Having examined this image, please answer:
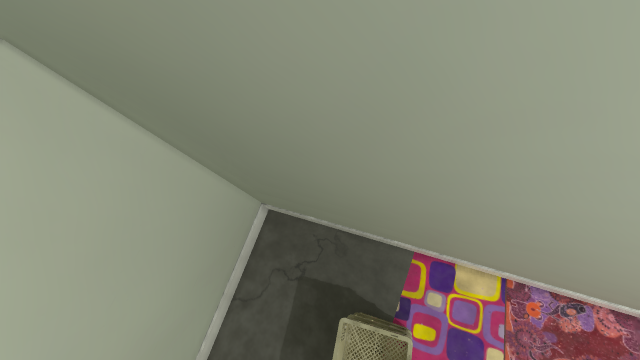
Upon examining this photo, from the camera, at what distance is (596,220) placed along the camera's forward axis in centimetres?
50.2

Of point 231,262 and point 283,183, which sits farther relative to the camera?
point 231,262

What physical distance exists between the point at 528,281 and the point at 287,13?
1.518 meters

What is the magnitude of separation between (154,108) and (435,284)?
4.931 feet

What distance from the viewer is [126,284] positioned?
1.063 meters

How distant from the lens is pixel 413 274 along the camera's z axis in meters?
1.438

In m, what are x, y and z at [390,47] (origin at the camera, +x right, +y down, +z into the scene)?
(0.082, -0.154, 0.297)

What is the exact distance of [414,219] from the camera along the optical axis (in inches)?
36.20

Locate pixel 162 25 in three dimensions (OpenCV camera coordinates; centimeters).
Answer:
(-24.4, -24.0, 39.6)

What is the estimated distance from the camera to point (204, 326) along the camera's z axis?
1.536m

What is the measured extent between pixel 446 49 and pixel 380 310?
1.446 meters

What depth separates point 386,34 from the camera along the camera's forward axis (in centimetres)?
28.3

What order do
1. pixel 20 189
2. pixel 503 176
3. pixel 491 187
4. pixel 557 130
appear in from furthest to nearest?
pixel 20 189, pixel 491 187, pixel 503 176, pixel 557 130

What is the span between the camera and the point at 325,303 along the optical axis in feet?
4.975

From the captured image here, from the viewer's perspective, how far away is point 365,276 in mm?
1509

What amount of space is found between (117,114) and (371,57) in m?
0.993

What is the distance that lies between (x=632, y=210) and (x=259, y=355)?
1.714m

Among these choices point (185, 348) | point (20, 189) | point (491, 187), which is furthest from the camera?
point (185, 348)

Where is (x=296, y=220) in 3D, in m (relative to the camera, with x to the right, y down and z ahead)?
(-0.165, 0.284, 1.787)

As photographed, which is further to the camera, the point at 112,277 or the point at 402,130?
the point at 112,277

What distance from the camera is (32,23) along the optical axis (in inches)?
20.72

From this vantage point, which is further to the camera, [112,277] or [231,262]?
[231,262]

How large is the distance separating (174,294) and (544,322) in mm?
1796
